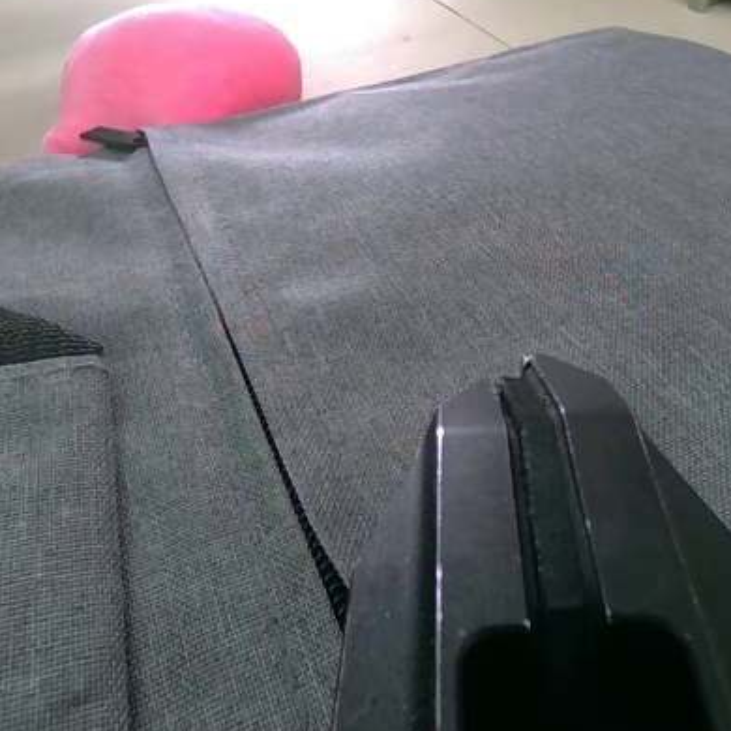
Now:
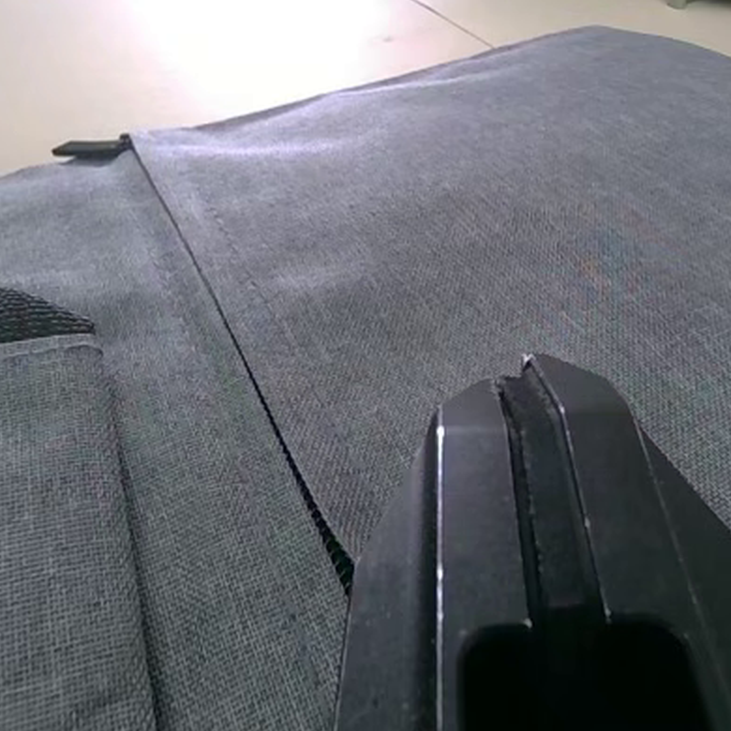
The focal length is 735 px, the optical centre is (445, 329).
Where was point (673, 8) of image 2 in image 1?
[695, 11]
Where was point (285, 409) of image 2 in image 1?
[280, 416]
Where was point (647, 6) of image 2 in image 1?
[668, 9]
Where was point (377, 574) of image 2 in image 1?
on the gripper
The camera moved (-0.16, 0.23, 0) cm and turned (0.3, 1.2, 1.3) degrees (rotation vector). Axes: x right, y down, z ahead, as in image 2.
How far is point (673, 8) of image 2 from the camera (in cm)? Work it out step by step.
Match in image 1: (695, 11)
Lens distortion: small
With the camera's turn undone = (695, 11) rotated by (-0.3, -1.2, -1.3) degrees = (670, 12)
Disparity in y = 12 - 8 = 4 px, too small to triangulate
Depth by eye: about 35.7 cm
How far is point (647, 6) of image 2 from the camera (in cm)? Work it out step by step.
Match in image 1: (668, 9)
Lens distortion: small
With the camera's turn undone = (668, 9) rotated by (-0.3, -1.2, -1.3) degrees = (644, 11)
Disparity in y = 11 - 6 = 5 px, too small to triangulate
Depth by eye: about 36.3 cm
